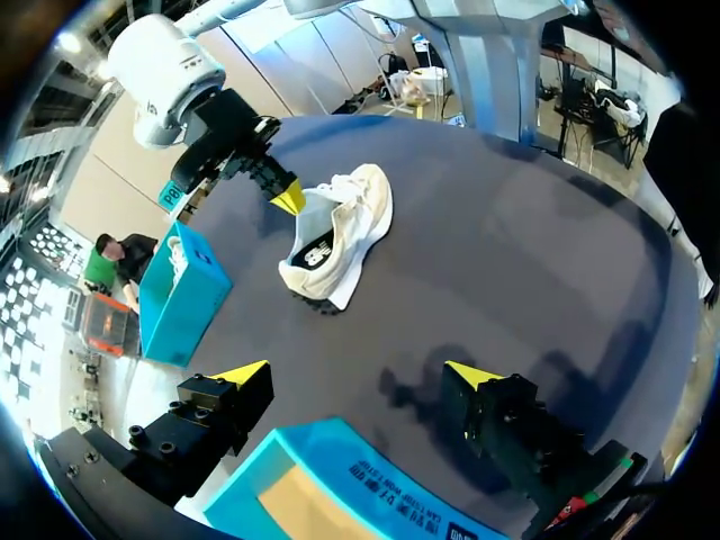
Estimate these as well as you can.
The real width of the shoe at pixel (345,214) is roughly 13 cm.
